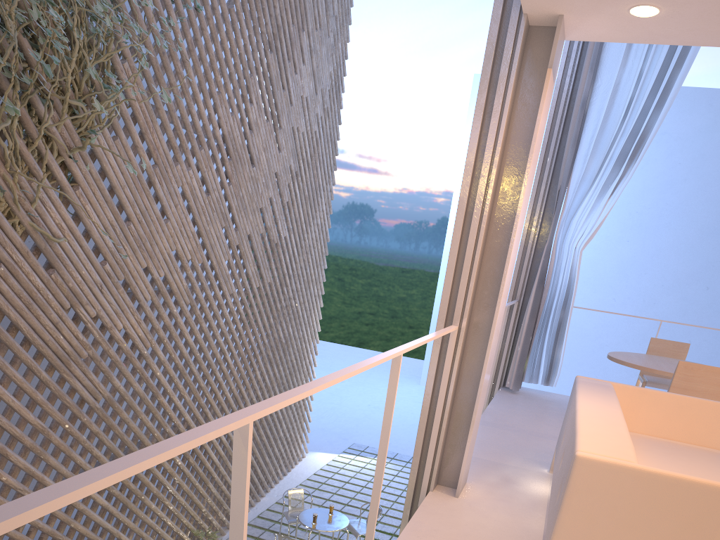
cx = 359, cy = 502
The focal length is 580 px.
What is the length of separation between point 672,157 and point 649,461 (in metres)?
8.28

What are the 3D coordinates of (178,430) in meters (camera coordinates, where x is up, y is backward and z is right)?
(0.43, -3.43, -1.08)

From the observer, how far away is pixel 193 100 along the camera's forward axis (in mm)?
2799

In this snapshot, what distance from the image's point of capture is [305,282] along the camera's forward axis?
15.8ft

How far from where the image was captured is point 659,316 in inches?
330

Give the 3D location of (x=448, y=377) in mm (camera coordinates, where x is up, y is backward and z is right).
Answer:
(350, -1626, 250)

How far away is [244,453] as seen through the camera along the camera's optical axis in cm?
58

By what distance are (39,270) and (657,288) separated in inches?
336

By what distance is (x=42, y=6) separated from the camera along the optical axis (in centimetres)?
178

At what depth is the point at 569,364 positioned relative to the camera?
9.00 m

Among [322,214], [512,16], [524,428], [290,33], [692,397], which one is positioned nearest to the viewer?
[512,16]

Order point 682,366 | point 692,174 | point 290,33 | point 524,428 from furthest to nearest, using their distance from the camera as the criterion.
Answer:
point 692,174
point 290,33
point 524,428
point 682,366

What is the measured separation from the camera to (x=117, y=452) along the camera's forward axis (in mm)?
2691

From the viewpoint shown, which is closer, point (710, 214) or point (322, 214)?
point (322, 214)

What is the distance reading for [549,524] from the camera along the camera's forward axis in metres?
1.29

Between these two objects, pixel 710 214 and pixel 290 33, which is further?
pixel 710 214

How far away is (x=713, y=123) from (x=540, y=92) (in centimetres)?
829

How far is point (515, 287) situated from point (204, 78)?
1.89 m

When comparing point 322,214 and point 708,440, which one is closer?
point 708,440

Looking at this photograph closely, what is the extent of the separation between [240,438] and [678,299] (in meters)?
9.39

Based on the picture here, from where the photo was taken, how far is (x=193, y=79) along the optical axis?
266cm

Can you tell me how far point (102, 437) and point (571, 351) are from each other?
8.01 metres

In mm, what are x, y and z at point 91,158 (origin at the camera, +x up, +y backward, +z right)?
(1323, -2225, -1032)
